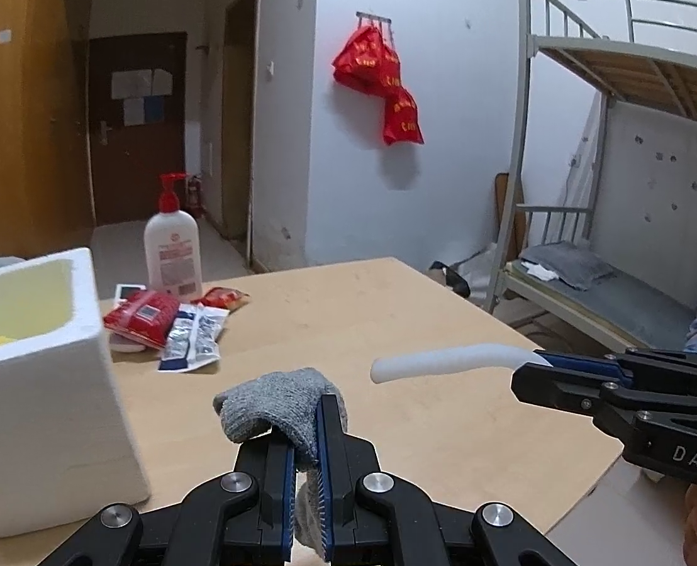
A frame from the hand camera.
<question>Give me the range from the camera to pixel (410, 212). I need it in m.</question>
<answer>2.12m</answer>
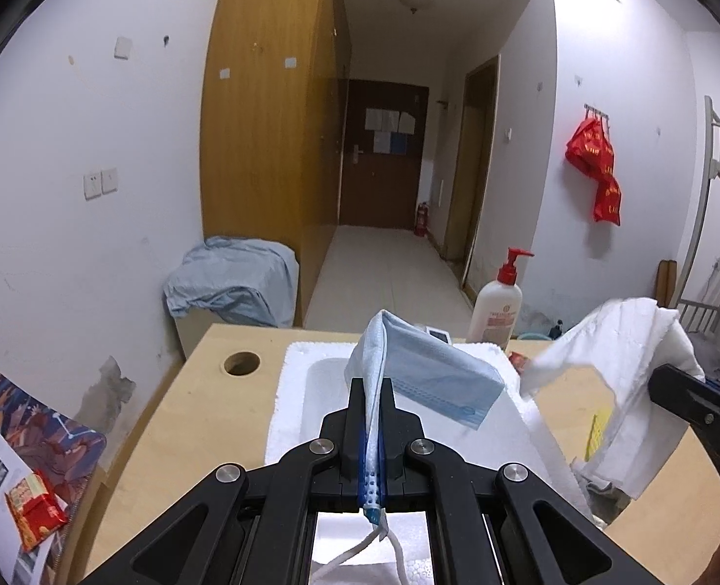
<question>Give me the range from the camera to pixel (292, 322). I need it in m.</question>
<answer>1.76m</answer>
